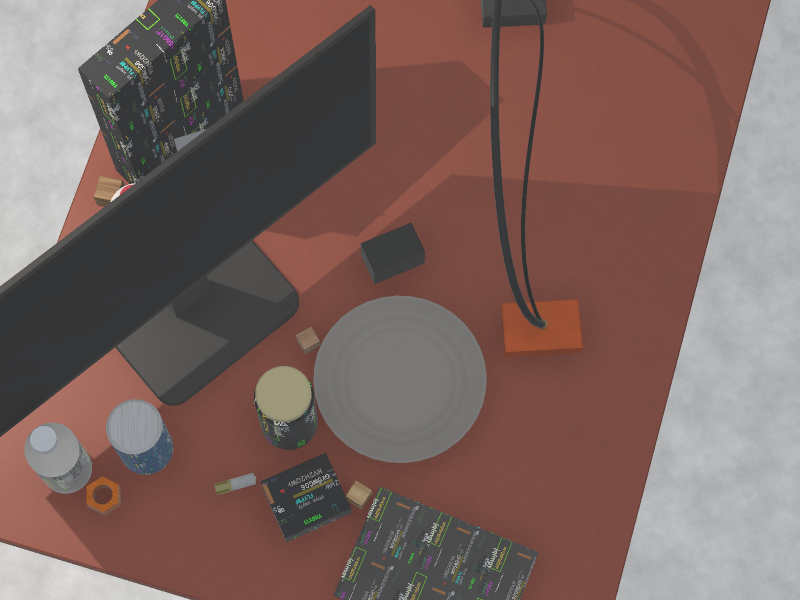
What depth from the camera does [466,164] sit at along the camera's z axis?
2.305 m

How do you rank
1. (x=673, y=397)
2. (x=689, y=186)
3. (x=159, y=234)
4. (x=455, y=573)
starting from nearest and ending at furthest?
(x=159, y=234) < (x=455, y=573) < (x=689, y=186) < (x=673, y=397)

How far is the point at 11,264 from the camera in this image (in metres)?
3.168

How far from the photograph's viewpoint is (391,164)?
2304 millimetres

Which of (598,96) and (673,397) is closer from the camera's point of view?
(598,96)

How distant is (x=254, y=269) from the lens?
88.47 inches

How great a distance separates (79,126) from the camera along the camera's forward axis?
10.665ft

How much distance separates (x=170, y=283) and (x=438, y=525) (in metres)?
0.435

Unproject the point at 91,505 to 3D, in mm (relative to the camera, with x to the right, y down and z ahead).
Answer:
(-373, 248, 2142)

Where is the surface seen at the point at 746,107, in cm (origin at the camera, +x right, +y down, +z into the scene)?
(64.1, -35.6, 327.6)

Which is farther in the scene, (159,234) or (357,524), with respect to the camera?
(357,524)

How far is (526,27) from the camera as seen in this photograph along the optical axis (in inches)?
93.13

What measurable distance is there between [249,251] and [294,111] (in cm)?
36.7

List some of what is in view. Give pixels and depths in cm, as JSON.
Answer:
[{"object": "block", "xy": [392, 253], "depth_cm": 221.6}]

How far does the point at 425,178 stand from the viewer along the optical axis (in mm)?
2298

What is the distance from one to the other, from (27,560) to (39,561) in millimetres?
20

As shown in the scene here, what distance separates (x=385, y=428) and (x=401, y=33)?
0.541m

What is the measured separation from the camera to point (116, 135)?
6.945 feet
